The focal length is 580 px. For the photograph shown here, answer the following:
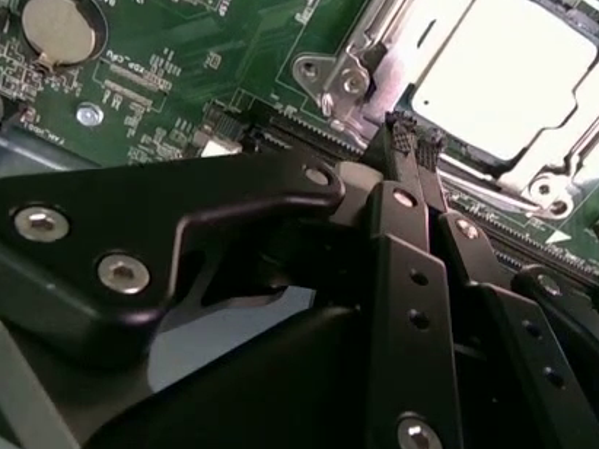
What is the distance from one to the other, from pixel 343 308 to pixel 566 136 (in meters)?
0.109

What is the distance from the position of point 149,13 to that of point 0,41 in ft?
0.151

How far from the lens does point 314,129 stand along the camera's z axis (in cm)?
17.8

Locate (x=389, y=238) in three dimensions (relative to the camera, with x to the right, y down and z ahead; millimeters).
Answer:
(16, 2, 100)

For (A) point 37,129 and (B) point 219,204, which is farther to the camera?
(A) point 37,129

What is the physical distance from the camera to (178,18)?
163mm

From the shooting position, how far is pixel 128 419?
66 mm

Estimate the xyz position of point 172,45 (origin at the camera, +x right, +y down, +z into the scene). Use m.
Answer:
(-0.036, -0.052, 0.168)

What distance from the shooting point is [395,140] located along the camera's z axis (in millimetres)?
149

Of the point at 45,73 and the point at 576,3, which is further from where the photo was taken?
the point at 45,73

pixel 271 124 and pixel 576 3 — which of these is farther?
pixel 271 124

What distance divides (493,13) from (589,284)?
107 mm

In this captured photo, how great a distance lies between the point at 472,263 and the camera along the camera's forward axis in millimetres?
112

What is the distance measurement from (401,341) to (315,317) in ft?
0.053

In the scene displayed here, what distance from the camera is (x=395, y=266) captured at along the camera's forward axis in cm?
9.4

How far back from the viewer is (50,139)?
0.190 meters

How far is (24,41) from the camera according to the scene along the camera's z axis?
0.172 metres
